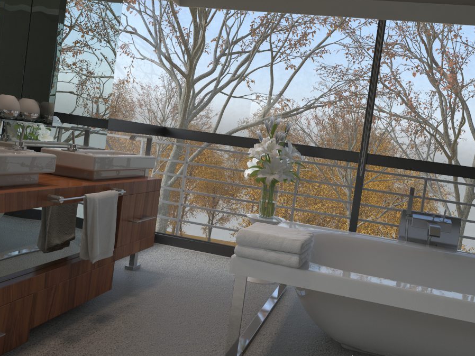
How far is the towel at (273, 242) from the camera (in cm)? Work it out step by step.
Endpoints: (236, 238), (311, 251)
Physical span ~ 36.8 cm
Span in pixels = sqrt((311 - 236)**2 + (251 - 238)**2) = 76 px
Focal length ~ 470 px
Depth = focal length * physical span / span in pixels = 470 * 36.8 / 76 = 227.6 cm
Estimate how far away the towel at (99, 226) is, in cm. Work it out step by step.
Endpoints: (101, 191), (96, 261)
Physical span ~ 36.6 cm
Span in pixels = sqrt((101 - 96)**2 + (261 - 191)**2) = 70 px
Depth = focal length * physical span / span in pixels = 470 * 36.6 / 70 = 245.7 cm
